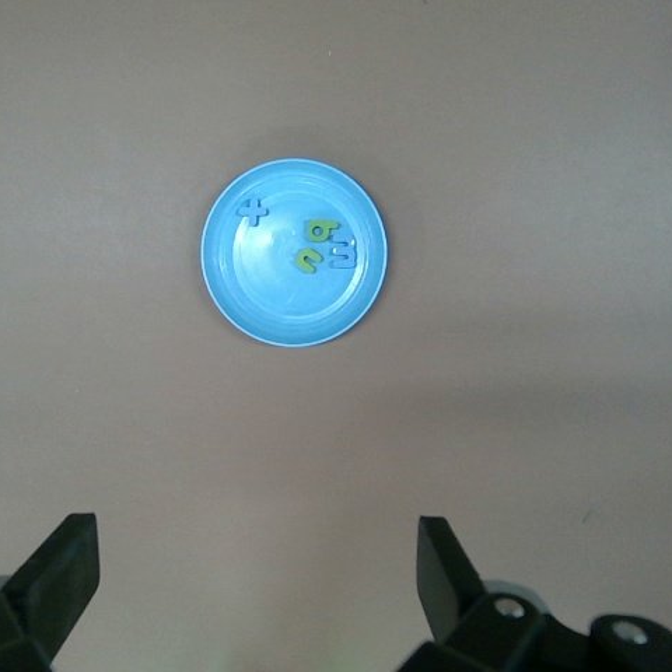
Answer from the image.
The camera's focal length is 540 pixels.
1. Please work out how wide the blue plate is.
A) 0.199 m
B) 0.680 m
C) 0.368 m
A
2. I'm wondering how far the blue plate at pixel (x=294, y=238) is from the blue cross at pixel (x=251, y=210).
A) 0.083 m
B) 0.056 m
B
